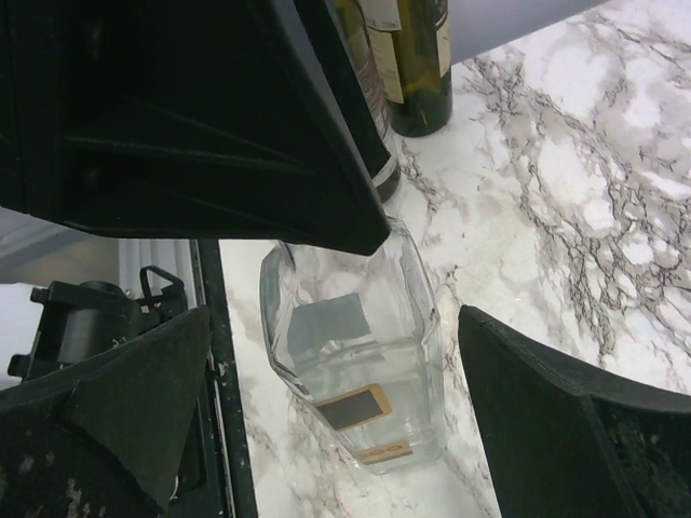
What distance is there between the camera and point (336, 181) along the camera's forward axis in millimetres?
97

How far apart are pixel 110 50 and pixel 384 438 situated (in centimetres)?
20.2

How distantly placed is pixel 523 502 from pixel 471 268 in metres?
0.293

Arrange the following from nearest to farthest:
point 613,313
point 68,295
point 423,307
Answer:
point 423,307
point 68,295
point 613,313

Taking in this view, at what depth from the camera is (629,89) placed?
0.419m

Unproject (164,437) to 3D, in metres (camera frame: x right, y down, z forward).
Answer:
(-0.049, 0.047, 0.112)

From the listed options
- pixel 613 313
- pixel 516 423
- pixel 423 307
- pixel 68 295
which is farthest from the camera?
pixel 613 313

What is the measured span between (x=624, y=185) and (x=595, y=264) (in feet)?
0.282

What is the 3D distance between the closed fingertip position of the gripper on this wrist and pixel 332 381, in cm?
2.8

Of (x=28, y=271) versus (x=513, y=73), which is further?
(x=28, y=271)

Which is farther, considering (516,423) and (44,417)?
(516,423)

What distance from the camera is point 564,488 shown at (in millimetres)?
76

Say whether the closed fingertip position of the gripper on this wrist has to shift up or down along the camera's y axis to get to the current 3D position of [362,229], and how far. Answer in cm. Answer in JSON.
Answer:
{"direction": "up", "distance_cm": 2.8}

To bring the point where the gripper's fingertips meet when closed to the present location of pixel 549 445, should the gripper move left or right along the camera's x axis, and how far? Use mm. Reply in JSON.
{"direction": "right", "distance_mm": 45}

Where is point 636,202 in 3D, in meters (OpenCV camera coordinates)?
(0.250, -0.052, 0.363)

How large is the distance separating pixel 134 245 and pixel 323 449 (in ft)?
1.083

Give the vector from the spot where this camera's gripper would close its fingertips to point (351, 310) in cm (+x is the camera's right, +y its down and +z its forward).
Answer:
(0.7, -0.3, 0.1)

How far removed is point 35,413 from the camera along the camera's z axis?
0.067m

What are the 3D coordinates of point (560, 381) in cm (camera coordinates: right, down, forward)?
(4.1, 2.3, 8.0)

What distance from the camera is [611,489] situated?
6.5cm

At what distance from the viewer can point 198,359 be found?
137mm

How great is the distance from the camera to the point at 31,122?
0.066 meters

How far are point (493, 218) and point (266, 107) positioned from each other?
345mm

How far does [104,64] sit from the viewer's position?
0.074 m

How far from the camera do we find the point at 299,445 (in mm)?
343

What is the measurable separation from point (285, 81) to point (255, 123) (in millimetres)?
12

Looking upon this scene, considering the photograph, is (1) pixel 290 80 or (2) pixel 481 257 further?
(2) pixel 481 257
